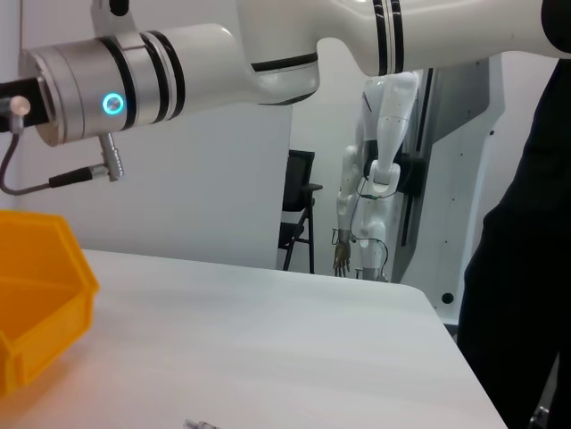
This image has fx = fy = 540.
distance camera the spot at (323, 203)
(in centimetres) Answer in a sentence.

From where the picture was taken, the spot at (323, 203) is about 277.0 cm away.

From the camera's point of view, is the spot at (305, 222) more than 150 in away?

No.

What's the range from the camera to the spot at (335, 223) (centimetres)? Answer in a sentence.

From the viewpoint of this photo, the spot at (335, 223) is 281.2 cm away.

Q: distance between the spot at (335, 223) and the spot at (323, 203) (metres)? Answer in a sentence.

The vector from the spot at (335, 223) to the spot at (323, 203) has a length of 0.132 m.

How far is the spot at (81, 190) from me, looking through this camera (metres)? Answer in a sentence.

Measured from the camera, the spot at (81, 190) is 0.831 m away.

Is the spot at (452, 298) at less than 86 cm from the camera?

No.

